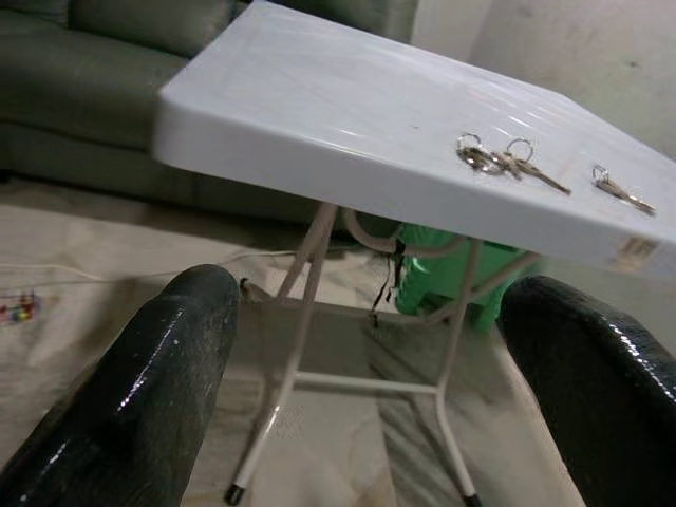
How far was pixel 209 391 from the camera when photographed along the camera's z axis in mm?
85

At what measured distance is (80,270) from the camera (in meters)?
1.049

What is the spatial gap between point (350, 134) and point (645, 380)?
10.57 inches

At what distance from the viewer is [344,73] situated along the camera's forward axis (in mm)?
478

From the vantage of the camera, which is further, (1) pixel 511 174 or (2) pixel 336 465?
(2) pixel 336 465

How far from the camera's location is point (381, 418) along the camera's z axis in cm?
96.5

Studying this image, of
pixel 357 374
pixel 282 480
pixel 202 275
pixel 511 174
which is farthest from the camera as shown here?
pixel 357 374

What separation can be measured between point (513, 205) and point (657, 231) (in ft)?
0.471

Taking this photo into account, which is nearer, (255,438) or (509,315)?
(509,315)

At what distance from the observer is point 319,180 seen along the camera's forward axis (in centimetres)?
29.0

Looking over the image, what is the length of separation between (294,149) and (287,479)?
0.733 meters

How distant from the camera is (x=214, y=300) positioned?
8.4 centimetres

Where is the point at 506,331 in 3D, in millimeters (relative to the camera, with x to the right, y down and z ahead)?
(39, 19, 100)

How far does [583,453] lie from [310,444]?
883mm

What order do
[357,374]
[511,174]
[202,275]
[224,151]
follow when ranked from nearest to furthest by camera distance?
[202,275], [224,151], [511,174], [357,374]

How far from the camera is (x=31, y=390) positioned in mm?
803

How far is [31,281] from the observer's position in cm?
98.0

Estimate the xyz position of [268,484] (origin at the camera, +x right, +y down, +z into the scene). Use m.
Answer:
(-0.137, 0.437, 0.791)

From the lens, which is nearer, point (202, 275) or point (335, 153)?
point (202, 275)

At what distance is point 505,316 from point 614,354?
1.34 inches

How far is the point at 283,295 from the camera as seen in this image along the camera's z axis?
946 millimetres

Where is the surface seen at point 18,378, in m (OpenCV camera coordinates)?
(-0.622, 0.248, 0.813)

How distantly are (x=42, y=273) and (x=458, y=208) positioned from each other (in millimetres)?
1063
